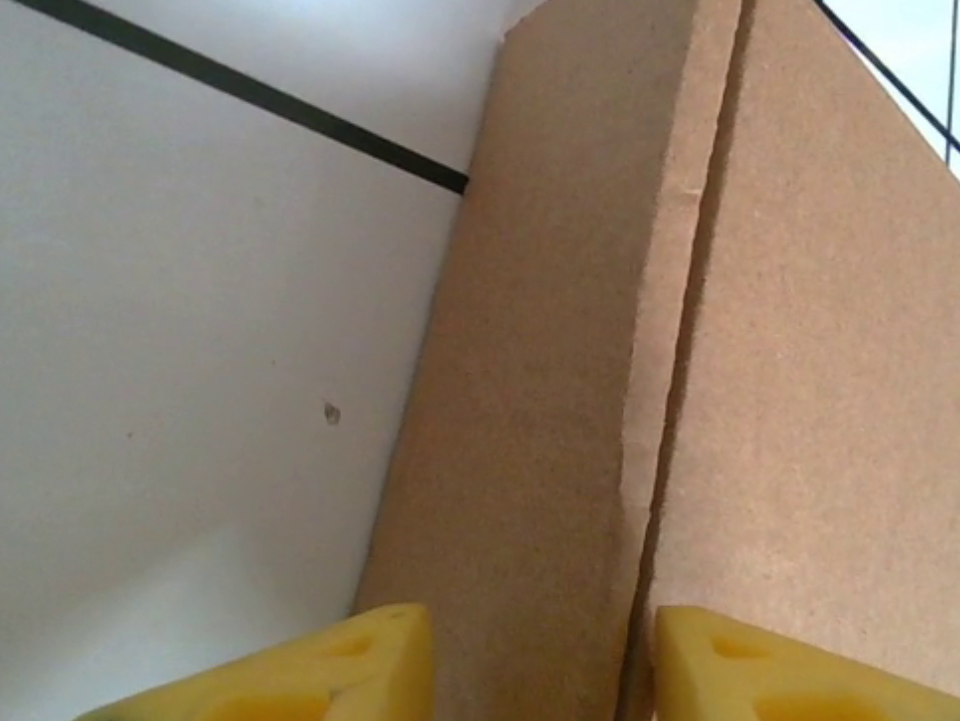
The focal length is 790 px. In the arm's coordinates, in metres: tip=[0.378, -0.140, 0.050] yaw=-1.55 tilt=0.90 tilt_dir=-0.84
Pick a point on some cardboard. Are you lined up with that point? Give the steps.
Cardboard: pixel (785, 401)
Spot straight below the gripper: (539, 643)
Gap right in the image ~ 0.037 m
Gap up in the image ~ 0.029 m
Image right, in the arm's axes = (cos(yaw), sin(yaw)) = (cos(-1.55), sin(-1.55)) = (0.021, -1.000)
Image up, in the arm's axes = (-sin(yaw), cos(yaw)) = (1.000, 0.021)
Move = gap right * image right + gap up * image up = 0.037 * (0.021, -1.000) + 0.029 * (1.000, 0.021) = (0.030, -0.036) m
Target = tip + move = (0.378, -0.140) + (0.030, -0.036) = (0.408, -0.176) m
Distance to move = sqrt(0.030**2 + (-0.036)**2) = 0.047 m
Lined up (within 0.02 m)? 0.047 >= 0.02, so no
